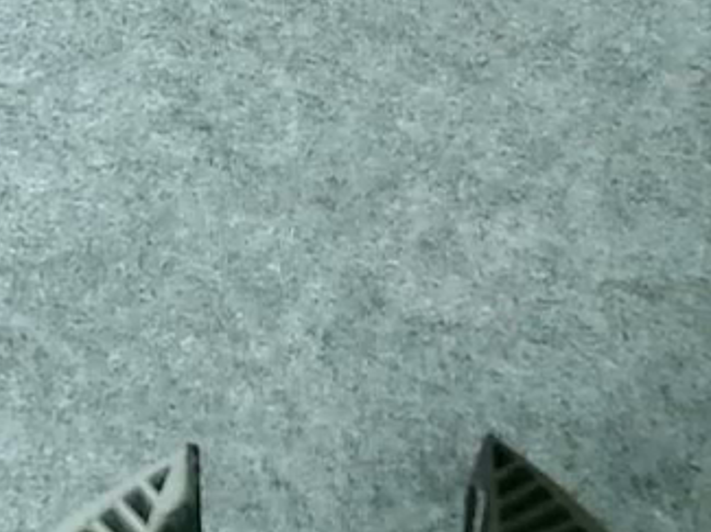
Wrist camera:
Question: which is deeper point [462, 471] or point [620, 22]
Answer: Point [620, 22].

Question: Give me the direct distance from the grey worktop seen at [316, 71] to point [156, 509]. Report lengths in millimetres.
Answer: 137 mm.

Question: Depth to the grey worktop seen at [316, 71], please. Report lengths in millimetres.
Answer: 228 mm.

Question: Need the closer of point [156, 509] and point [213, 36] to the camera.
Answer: Point [156, 509].

